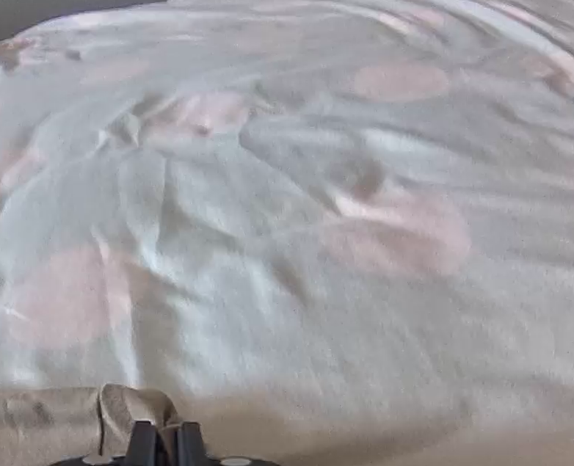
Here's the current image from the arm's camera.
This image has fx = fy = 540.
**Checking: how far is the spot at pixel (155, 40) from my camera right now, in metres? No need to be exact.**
Approximately 0.58 m.

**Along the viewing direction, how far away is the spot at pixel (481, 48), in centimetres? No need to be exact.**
About 45 cm from the camera.

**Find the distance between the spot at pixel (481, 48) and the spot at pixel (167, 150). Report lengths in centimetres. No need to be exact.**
They're about 30 cm apart.

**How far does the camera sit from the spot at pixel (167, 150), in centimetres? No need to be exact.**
The depth is 34 cm.

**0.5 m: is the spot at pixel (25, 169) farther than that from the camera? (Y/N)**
N.

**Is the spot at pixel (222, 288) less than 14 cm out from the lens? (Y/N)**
N.

